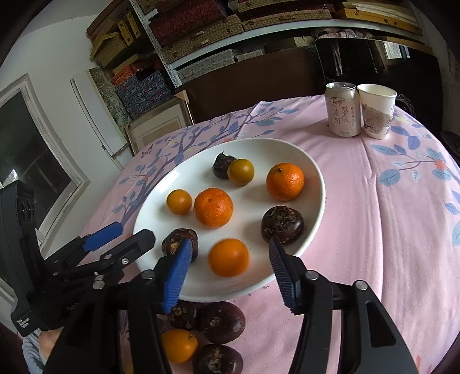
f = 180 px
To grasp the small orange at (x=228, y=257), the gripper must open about 4 cm.
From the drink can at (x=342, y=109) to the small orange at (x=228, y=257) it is 27 cm.
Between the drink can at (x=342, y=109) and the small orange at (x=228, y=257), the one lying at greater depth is the drink can.
